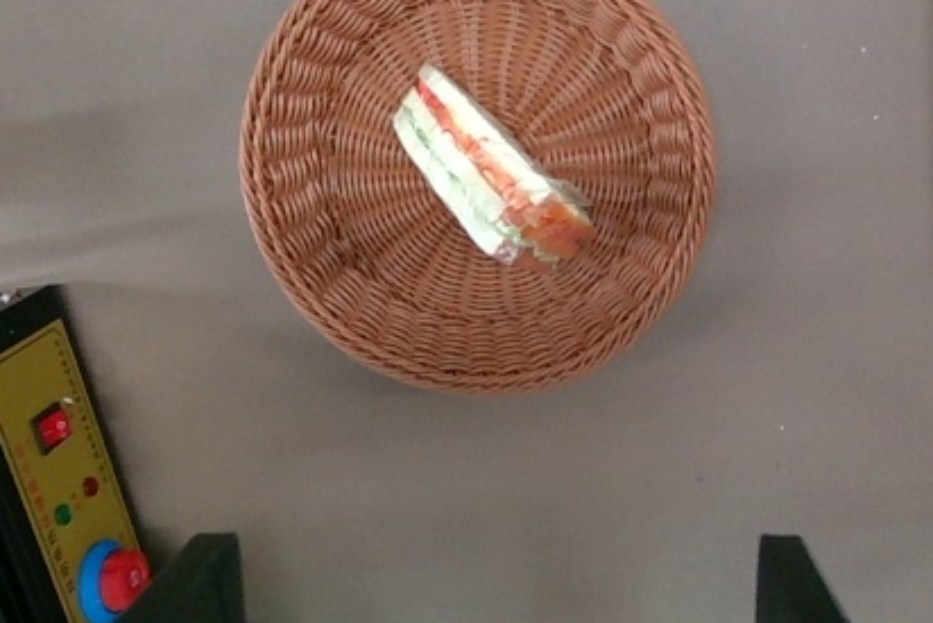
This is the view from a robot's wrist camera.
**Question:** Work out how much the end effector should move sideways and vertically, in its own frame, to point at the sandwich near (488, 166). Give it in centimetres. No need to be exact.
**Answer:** left 3 centimetres, up 5 centimetres

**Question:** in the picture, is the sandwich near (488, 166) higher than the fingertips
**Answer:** yes

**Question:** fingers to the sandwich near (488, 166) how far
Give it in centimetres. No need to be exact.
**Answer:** approx. 35 centimetres

